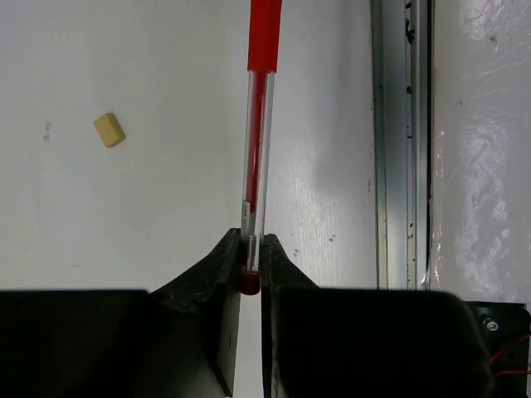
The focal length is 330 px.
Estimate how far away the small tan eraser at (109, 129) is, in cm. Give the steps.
Actual size: about 3.6 cm
Edge pixels: (102, 115), (116, 144)
Size in the image = sqrt((116 - 102)^2 + (144 - 115)^2) = 32 px
Distance = focal length * actual size / size in the image = 330 * 3.6 / 32 = 37.1 cm
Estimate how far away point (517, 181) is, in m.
0.287
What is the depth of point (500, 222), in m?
0.296
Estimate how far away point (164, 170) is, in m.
0.372
